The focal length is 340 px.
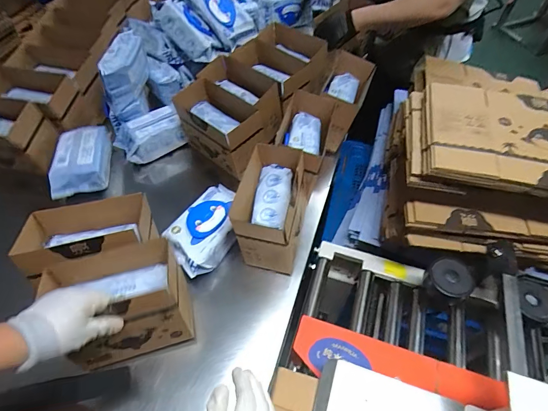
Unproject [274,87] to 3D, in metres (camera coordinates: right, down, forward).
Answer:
(0.000, -0.279, 0.805)

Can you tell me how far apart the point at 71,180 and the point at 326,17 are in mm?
815

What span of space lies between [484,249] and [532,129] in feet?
0.708

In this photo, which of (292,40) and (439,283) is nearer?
(439,283)

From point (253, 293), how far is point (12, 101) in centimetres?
68.9

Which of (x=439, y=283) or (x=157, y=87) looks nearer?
(x=439, y=283)

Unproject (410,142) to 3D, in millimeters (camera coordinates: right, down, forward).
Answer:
(242, -113, 605)

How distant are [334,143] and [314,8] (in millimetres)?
733

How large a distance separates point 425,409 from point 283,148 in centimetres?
48.0

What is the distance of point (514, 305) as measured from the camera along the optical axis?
0.518 m

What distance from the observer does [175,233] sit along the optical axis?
0.661 meters

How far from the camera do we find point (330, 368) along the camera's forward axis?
47.9cm

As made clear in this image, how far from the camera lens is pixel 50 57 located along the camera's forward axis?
0.893m

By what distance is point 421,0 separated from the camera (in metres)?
0.844

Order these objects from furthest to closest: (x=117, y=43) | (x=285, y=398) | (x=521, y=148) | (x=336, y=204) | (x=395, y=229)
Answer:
(x=336, y=204) → (x=117, y=43) → (x=395, y=229) → (x=521, y=148) → (x=285, y=398)

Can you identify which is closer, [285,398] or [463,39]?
[285,398]

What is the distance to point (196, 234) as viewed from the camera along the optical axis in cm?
66.2

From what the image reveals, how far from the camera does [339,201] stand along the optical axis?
1122mm

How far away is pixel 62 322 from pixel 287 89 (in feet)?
2.205

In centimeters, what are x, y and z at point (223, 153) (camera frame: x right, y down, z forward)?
(-11.4, -11.9, 77.4)

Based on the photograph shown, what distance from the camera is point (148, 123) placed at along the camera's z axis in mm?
867

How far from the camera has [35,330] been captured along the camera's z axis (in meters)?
0.411

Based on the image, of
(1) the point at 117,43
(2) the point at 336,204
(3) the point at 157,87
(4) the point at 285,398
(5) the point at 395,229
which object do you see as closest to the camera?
(4) the point at 285,398
